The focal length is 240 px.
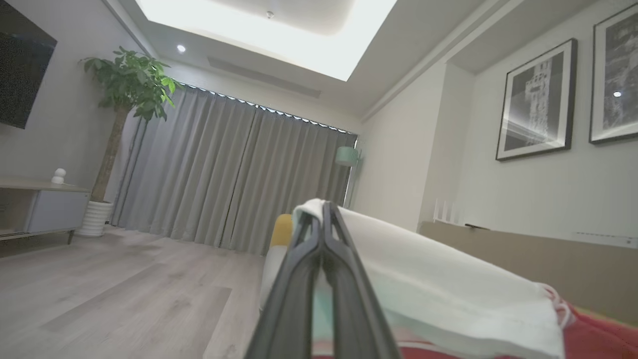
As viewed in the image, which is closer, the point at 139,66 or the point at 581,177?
the point at 581,177

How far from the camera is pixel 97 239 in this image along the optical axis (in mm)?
2316

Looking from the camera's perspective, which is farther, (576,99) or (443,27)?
(443,27)

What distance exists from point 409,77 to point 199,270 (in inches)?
106.10

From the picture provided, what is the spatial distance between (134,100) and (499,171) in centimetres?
329.7

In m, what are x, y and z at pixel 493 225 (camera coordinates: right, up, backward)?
(1.050, -0.211, -1.436)

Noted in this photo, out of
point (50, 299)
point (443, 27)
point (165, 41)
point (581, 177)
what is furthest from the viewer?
point (165, 41)

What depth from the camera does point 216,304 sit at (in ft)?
5.385

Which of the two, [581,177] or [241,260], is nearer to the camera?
[581,177]

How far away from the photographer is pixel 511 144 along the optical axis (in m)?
1.416

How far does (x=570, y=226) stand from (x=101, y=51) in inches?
147.86

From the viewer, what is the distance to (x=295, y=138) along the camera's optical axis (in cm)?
353.1

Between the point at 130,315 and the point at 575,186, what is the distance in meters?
2.305

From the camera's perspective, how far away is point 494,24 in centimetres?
142.7

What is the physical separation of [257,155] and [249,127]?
0.416 m

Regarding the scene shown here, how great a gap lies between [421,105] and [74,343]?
2.621m

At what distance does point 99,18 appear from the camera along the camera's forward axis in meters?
2.097

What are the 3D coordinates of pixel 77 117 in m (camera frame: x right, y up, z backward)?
(-2.229, 0.668, -2.145)

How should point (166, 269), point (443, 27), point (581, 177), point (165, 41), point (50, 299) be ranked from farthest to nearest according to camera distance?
point (165, 41) → point (166, 269) → point (443, 27) → point (50, 299) → point (581, 177)

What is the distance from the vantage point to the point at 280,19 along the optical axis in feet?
6.890

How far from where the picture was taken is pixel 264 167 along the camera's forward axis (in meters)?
3.415

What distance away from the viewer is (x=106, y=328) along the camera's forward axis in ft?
3.642

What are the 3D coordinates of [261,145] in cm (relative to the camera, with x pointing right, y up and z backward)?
(-79.8, 62.4, -342.5)
